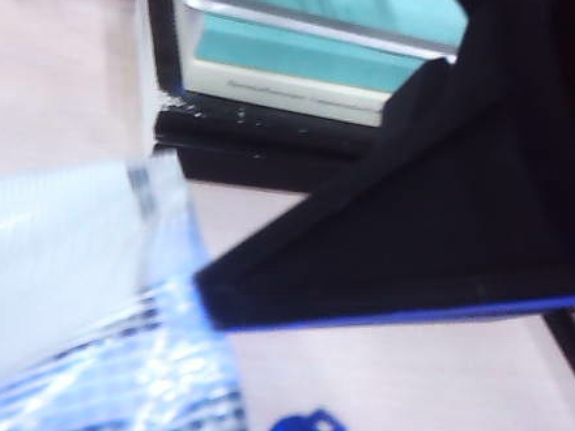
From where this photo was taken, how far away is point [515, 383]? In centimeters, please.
38.8 centimeters
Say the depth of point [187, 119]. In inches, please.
15.2 inches
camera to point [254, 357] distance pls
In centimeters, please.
32.8 centimeters
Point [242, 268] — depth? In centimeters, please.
10.1 centimeters
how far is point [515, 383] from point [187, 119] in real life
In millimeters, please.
271 millimeters
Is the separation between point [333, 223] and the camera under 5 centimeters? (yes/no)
No
